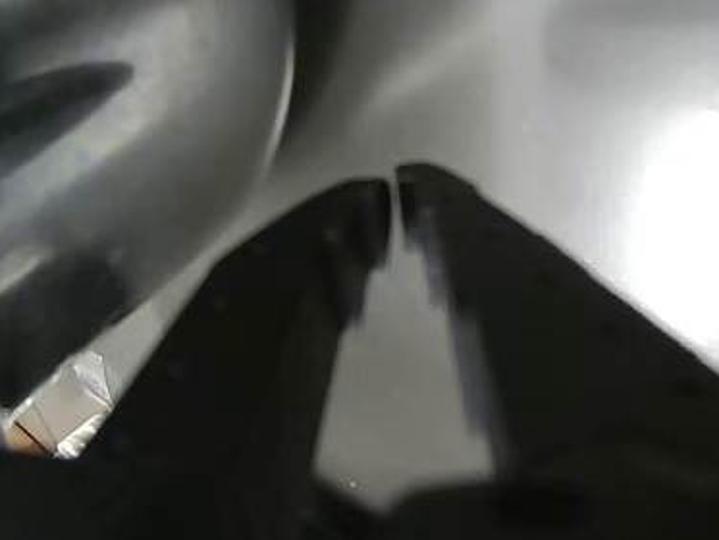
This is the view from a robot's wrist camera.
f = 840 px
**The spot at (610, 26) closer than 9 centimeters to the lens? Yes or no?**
no

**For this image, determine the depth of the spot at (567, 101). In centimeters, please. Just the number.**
14.5

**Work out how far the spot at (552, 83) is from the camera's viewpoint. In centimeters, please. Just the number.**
14.6

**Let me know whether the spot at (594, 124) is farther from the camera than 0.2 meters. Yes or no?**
no

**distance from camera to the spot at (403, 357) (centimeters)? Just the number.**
22.6

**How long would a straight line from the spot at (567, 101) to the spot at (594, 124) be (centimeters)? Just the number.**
0.6

